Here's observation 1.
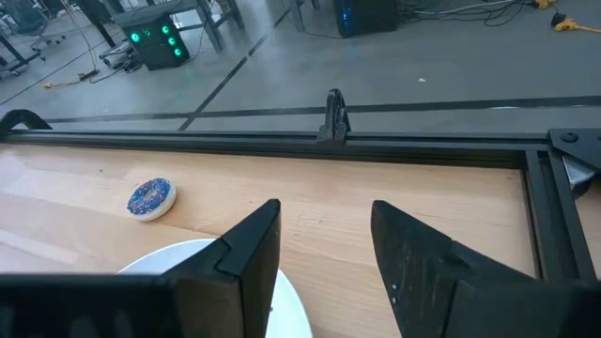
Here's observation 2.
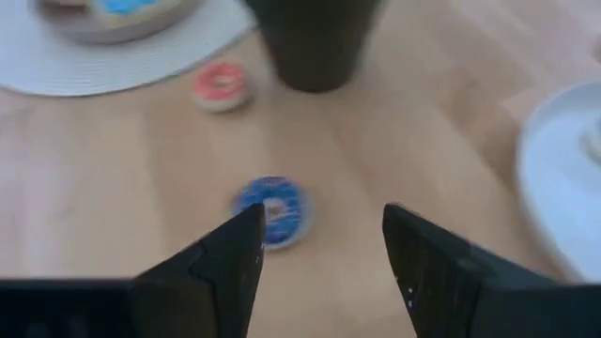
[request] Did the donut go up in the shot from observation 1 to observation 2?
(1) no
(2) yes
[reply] (2)
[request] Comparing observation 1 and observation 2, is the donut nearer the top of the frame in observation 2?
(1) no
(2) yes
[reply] (2)
